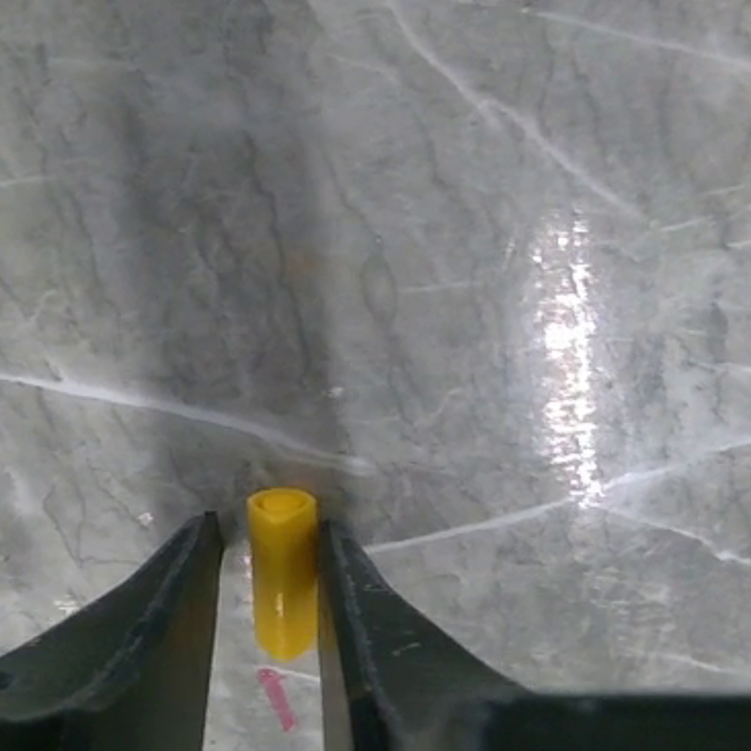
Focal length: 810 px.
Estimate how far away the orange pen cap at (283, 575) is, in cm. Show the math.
Physical size ~ 3.3 cm
Edges: (283, 487), (283, 659)
Apparent size = 659 - 487 = 172 px
Depth = focal length * physical size / apparent size = 810 * 3.3 / 172 = 15.5 cm
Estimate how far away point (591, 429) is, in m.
0.142
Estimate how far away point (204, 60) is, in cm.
12.2
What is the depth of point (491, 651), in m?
0.161
